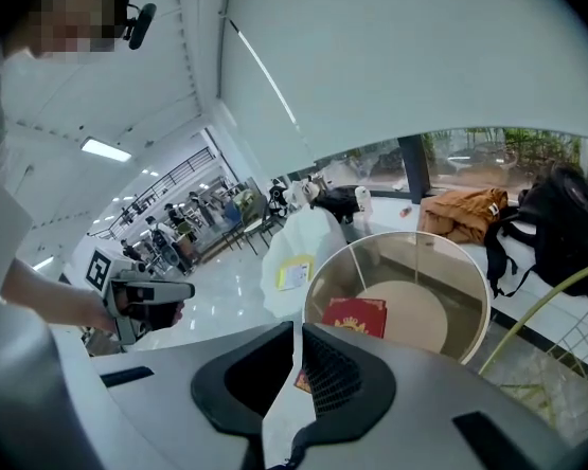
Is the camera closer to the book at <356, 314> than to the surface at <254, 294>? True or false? true
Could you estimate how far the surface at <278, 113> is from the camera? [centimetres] 134.9 centimetres
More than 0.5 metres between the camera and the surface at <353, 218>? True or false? true
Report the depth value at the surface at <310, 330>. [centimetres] 8.9 centimetres
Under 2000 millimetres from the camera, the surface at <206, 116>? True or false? false
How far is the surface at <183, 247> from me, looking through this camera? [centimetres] 335.4 centimetres
